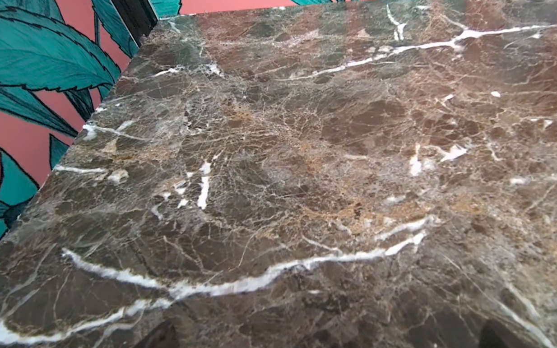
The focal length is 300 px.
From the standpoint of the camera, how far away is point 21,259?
223 mm

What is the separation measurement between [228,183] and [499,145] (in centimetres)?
18.9

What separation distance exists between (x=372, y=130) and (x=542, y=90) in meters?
0.138

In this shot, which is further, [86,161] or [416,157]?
[86,161]

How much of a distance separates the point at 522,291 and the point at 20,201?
38.0cm

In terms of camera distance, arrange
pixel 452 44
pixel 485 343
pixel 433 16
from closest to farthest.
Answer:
pixel 485 343
pixel 452 44
pixel 433 16

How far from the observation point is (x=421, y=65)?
0.250 m

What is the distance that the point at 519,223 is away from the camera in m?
0.154

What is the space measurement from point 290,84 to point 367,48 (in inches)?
3.33

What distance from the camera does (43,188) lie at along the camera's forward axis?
0.847 feet

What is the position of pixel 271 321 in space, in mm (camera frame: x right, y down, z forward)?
(-2, 70, 160)

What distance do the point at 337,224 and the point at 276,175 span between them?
5.6 centimetres

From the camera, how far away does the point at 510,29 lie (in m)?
0.252

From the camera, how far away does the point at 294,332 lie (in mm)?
155

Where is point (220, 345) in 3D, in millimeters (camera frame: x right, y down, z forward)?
(-27, 80, 161)

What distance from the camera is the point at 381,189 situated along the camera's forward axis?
18.9 cm

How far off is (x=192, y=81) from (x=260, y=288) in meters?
0.204

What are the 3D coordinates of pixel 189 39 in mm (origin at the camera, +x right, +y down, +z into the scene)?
(-94, -138, 351)

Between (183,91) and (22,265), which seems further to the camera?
(183,91)

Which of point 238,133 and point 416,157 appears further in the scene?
point 238,133

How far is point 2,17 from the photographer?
0.294 metres

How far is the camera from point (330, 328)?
151 millimetres

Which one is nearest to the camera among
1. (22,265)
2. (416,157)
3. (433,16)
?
(416,157)
